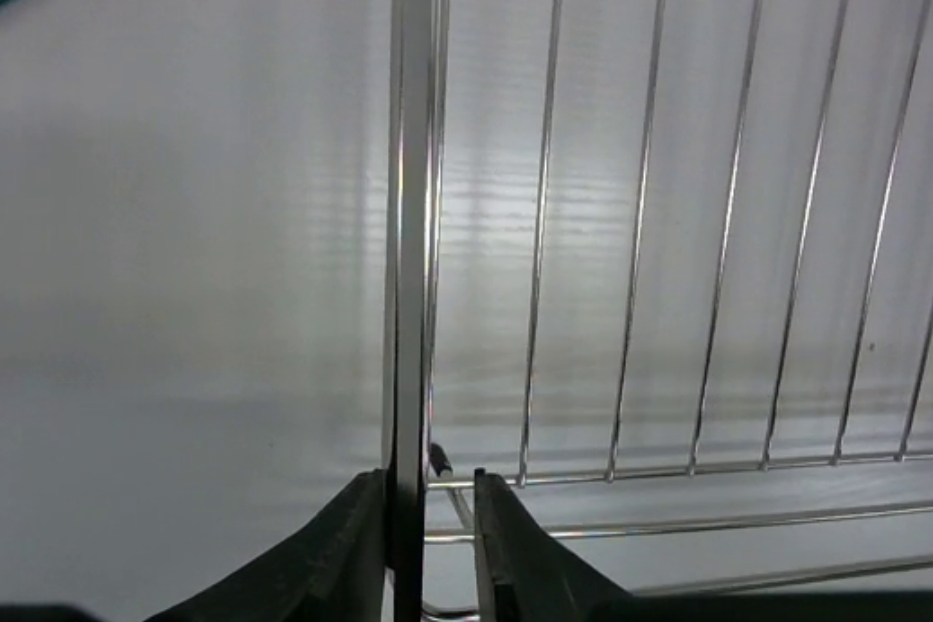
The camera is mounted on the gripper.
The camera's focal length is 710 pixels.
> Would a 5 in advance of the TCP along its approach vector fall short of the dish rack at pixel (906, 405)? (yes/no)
No.
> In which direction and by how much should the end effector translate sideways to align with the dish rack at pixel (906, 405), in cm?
19 right
